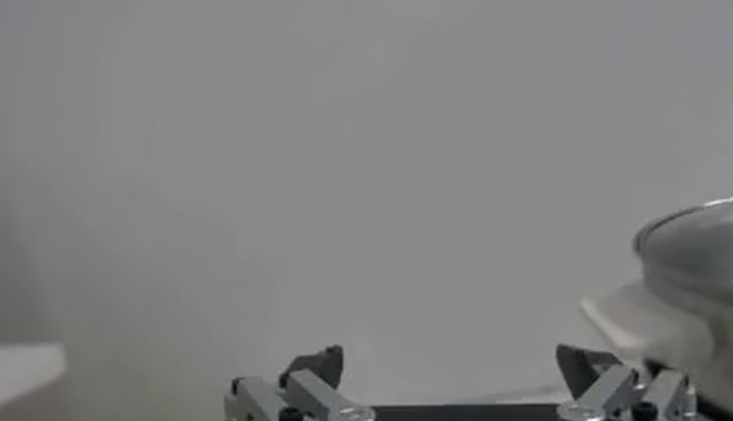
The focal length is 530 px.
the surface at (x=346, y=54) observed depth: 58.5 centimetres
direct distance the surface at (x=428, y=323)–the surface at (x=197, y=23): 41.9 centimetres
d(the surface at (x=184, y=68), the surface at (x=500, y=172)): 36.6 centimetres
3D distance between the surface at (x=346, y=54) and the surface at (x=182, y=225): 27.0 centimetres
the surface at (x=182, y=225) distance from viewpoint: 63.6 centimetres
